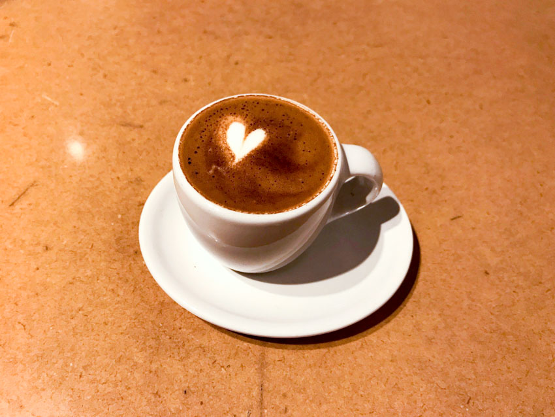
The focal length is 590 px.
Query: Checking: how far is the cup rim near (x=247, y=216) from my camera right now?
Result: About 284 millimetres.
Query: depth from camera for the white saucer near (x=288, y=289)
Result: About 325 millimetres.
Query: please estimate depth for the saucer rim near (x=248, y=321)
Result: About 301 millimetres.
Query: Does the camera see point (x=482, y=204) at a greater distance than the white porcelain cup near (x=274, y=227)?
Result: Yes.
Query: Which is nearest the camera out of point (x=536, y=191) and point (x=237, y=207)?
Result: Point (x=237, y=207).
Query: Point (x=109, y=125) — depth?
Result: About 418 millimetres.
